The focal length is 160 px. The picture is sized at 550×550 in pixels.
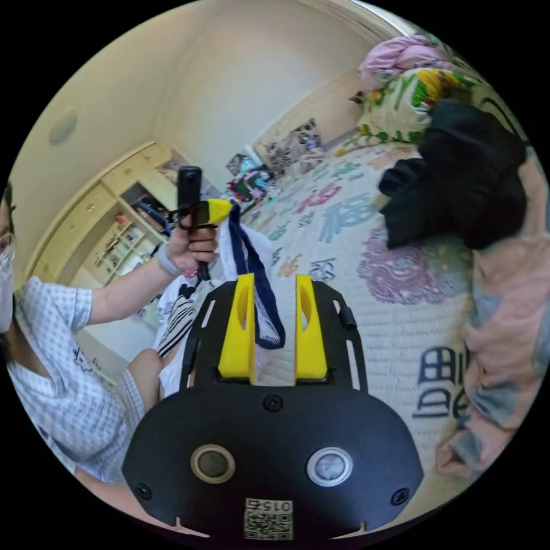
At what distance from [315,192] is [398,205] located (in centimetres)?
46.0

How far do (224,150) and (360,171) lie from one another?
234.6 centimetres

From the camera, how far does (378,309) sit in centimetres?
16.0

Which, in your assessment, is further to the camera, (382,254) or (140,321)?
(140,321)

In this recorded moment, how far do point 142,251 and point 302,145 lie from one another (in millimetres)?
2924

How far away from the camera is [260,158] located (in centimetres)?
171.3

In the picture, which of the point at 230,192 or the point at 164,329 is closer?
the point at 164,329

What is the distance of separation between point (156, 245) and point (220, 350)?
3129 mm

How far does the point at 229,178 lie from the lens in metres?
2.233

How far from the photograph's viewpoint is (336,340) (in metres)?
0.070

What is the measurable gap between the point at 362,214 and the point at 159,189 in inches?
119.27

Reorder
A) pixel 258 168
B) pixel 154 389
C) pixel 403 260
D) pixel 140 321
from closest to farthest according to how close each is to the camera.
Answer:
pixel 403 260, pixel 154 389, pixel 258 168, pixel 140 321

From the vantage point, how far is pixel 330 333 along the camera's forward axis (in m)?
0.074

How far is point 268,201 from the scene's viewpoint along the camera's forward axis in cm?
137.6

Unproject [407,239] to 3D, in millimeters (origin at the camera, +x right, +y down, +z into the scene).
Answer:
(183, -54, 169)

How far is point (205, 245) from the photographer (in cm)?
24.3

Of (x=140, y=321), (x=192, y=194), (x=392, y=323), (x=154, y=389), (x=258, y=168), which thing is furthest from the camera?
(x=140, y=321)

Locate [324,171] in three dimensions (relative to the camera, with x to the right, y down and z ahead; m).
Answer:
(0.283, -0.598, 0.748)

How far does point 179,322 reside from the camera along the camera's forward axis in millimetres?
586

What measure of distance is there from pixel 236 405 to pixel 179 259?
0.286m

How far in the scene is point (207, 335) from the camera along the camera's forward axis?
0.073 m

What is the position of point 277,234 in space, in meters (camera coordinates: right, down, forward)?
(0.014, -0.159, 0.550)

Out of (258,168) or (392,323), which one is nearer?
(392,323)
